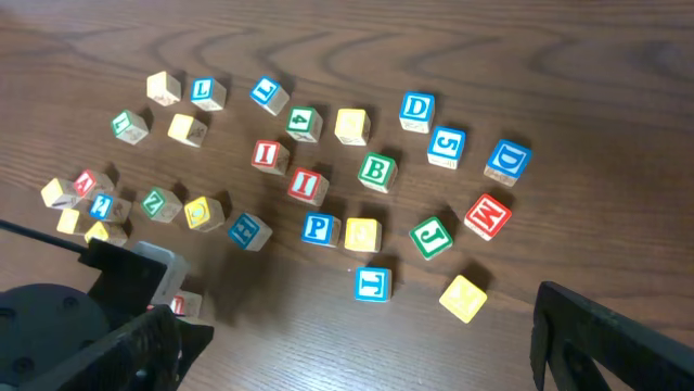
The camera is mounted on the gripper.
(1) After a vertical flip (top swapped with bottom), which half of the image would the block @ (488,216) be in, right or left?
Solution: right
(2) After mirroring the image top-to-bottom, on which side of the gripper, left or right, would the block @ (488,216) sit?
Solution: right
